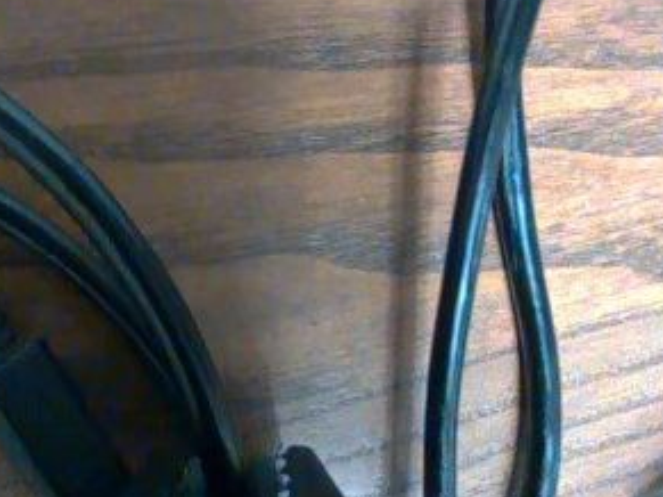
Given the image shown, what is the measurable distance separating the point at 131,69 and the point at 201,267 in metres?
0.03

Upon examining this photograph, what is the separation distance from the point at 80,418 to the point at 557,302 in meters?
0.07

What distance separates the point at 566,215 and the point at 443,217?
2.1 cm

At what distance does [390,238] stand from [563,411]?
0.133 ft

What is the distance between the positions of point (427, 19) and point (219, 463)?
6.6 cm

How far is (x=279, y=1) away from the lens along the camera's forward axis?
0.318 feet

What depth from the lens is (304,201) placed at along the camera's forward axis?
0.331ft

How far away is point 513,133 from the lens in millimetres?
108

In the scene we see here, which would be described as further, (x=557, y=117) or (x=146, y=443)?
(x=557, y=117)

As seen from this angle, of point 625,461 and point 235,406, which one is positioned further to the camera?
point 625,461

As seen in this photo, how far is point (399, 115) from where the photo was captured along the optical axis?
0.10 metres

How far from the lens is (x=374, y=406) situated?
0.11 m

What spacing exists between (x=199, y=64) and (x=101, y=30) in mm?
13

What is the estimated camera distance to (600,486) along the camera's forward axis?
124 mm

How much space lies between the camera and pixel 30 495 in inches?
3.54

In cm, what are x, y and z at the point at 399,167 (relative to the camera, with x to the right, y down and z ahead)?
(0.9, -1.1, 10.6)

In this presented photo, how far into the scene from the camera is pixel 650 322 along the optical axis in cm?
12.5

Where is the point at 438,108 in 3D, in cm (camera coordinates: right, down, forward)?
(1.5, -2.0, 10.7)

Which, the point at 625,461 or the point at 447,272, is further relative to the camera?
the point at 625,461

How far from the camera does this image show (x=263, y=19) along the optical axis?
9.6cm

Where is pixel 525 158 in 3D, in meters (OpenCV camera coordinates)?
(0.027, -0.013, 0.110)
